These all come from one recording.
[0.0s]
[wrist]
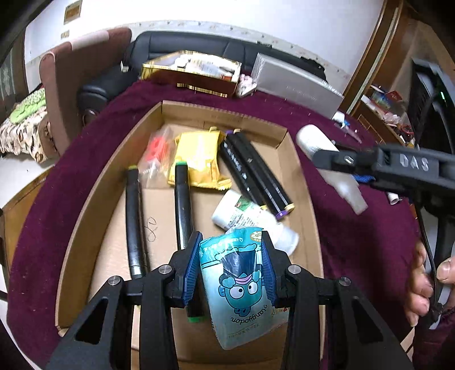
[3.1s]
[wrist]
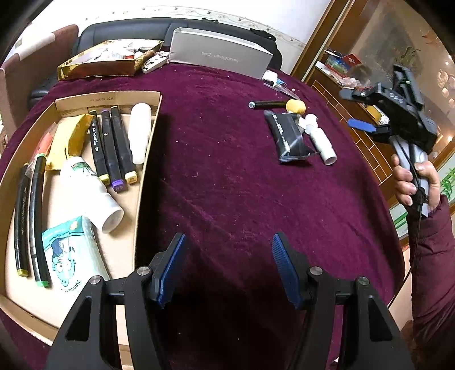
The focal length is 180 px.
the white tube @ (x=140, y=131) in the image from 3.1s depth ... 175 mm
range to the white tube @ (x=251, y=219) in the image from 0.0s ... 140 mm
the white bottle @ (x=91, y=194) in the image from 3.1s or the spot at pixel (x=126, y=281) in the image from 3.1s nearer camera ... the spot at pixel (x=126, y=281) in the image from 3.1s
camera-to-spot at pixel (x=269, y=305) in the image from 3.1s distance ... 142 mm
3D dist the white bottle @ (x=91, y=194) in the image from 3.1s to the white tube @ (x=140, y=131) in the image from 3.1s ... 97 mm
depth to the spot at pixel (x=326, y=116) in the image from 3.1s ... 482 mm
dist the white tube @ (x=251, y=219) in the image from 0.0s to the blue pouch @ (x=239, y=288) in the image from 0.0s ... 60 mm
